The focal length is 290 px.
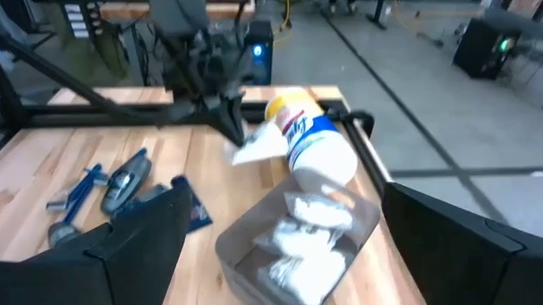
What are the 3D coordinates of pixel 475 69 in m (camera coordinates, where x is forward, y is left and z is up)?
(3.147, -2.197, 0.897)

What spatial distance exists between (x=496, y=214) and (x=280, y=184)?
5.818 ft

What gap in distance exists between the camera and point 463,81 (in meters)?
3.08

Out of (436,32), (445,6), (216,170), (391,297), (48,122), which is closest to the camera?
(391,297)

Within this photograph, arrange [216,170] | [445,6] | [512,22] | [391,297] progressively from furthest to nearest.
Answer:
1. [445,6]
2. [512,22]
3. [216,170]
4. [391,297]

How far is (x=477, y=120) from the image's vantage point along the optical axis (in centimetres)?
246.4

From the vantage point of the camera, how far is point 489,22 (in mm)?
2999

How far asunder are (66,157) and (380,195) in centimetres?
60.2

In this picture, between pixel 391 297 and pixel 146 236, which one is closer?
pixel 146 236

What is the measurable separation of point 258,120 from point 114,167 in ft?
1.04

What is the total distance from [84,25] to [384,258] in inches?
71.88

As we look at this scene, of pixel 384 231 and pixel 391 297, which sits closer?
pixel 391 297

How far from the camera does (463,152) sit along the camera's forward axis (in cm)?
209.4

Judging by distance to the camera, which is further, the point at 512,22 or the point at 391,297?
the point at 512,22

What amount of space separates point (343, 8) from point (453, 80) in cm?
261.7

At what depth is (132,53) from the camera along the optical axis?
1613 mm

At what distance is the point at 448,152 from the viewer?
2082 millimetres

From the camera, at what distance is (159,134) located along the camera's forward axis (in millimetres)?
637

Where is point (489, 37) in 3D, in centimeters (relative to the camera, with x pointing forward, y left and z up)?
(297.9, -222.7, 117.8)

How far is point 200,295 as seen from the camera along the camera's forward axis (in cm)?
37.6

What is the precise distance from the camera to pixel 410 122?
2389 mm

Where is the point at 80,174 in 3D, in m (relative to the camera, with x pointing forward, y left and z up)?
(0.528, 0.352, -0.041)

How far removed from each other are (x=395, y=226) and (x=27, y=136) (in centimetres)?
76.4
